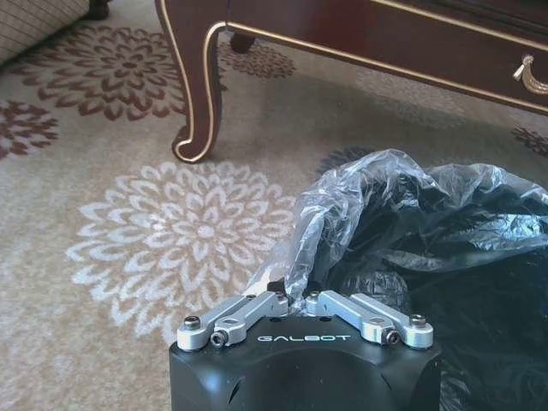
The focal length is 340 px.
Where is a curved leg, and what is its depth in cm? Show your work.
Position in the image: (238, 47)
Endpoints: (230, 41), (251, 46)
Size in the image = √((251 - 230)² + (46 - 41)²) = 22 px
True size ≈ 7.8 cm
Distance from the camera = focal length × true size / size in the image = 340 × 7.8 / 22 = 120.5 cm
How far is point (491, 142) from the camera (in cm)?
119.5
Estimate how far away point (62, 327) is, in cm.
46.7
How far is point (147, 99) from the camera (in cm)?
89.7
